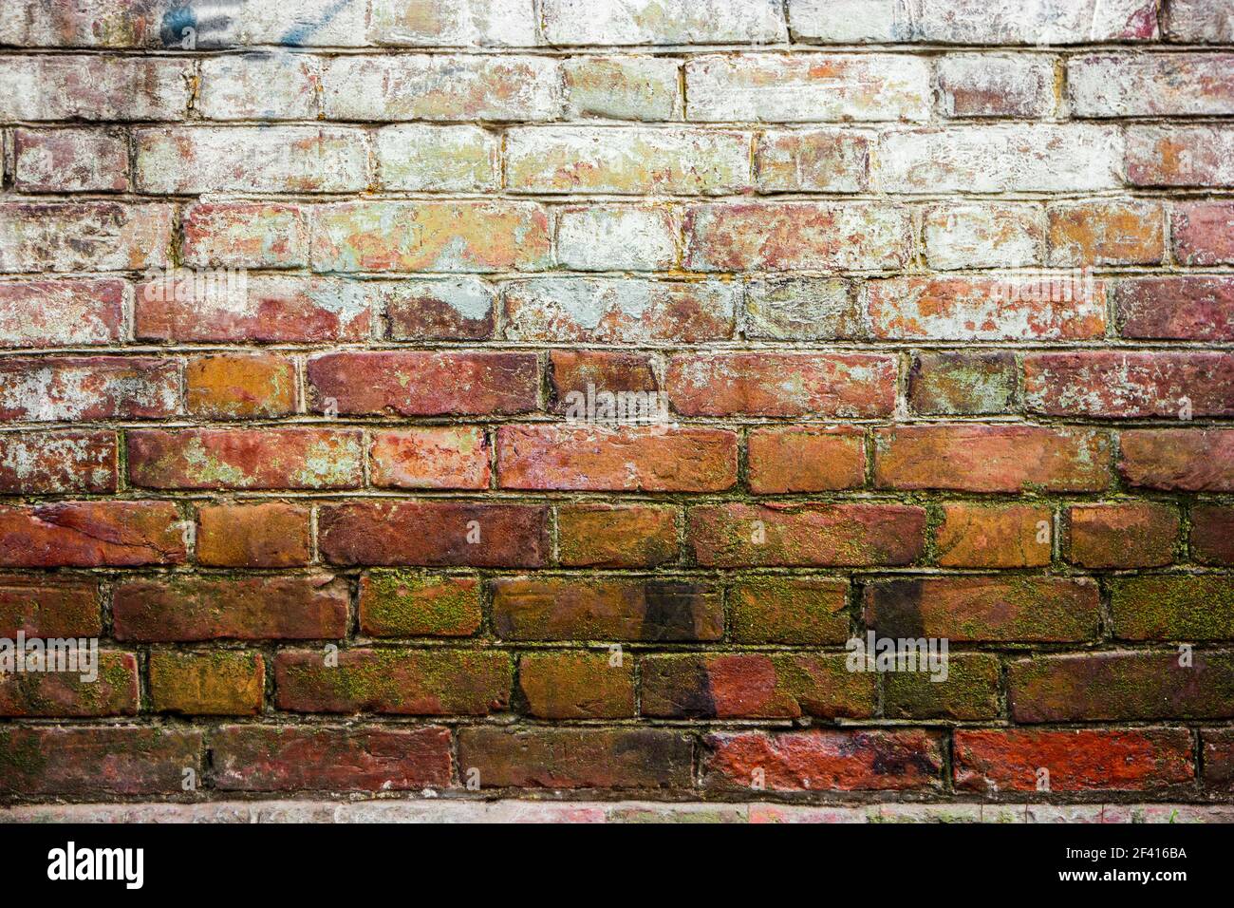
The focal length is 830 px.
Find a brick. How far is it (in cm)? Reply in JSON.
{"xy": [1000, 159], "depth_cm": 75.2}
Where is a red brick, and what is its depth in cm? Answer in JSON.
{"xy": [1073, 759], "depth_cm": 76.1}
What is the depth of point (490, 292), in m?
0.76
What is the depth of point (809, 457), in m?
0.76
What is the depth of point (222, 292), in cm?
76.1
